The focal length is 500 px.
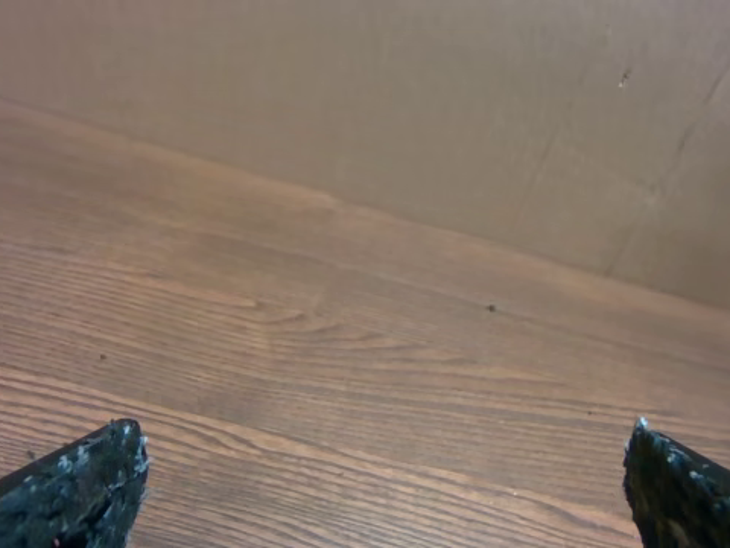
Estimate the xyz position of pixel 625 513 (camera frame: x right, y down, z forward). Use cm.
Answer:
(16.9, 15.6, 30.9)

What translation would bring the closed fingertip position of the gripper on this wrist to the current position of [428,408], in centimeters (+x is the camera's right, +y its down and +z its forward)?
(4.0, 6.1, 25.2)

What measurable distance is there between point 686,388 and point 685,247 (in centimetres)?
23.8

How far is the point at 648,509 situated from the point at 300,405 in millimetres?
257

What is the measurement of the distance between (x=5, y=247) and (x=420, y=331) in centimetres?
32.5

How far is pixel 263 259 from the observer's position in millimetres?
455

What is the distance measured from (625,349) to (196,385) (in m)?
0.406

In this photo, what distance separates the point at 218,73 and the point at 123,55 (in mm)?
109

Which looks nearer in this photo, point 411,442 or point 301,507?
point 301,507

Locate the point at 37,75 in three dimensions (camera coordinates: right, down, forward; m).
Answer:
(-0.384, -0.233, 0.599)

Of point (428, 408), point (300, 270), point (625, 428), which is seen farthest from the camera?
point (300, 270)

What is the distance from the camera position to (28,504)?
0.068m

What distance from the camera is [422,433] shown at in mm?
326

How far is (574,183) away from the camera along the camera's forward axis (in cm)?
58.7

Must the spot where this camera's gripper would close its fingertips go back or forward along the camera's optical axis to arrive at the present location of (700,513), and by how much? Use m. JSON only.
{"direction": "back", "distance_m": 0.024}

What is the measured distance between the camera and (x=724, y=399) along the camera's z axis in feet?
1.481

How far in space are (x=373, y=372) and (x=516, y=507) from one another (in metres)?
0.131

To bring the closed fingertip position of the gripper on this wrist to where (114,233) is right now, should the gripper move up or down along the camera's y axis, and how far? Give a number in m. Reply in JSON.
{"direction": "up", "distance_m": 0.068}

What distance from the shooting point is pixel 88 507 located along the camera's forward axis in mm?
81

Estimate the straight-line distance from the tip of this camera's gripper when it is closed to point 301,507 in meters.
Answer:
0.193

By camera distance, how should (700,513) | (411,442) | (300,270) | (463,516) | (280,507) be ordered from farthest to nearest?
(300,270)
(411,442)
(463,516)
(280,507)
(700,513)

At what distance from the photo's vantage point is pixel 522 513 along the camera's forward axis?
11.44 inches

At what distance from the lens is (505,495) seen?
0.299 meters

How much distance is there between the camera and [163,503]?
0.812ft

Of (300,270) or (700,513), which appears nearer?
(700,513)

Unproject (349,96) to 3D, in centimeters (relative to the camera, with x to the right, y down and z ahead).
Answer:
(-1.8, -20.3, 56.9)
